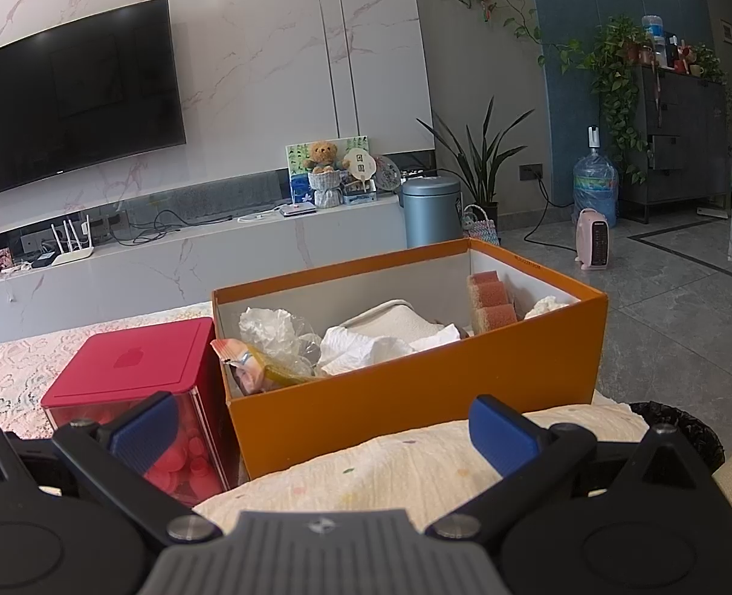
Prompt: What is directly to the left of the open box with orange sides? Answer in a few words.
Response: A red-lidded container with clear sides

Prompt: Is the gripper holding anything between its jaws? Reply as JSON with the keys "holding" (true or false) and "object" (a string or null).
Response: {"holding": false, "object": null}

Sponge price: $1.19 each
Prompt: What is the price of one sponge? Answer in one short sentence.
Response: One sponge costs $1.19.

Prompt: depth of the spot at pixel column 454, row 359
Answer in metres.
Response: 0.28 m

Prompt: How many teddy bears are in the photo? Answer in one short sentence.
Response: There is one teddy bear.

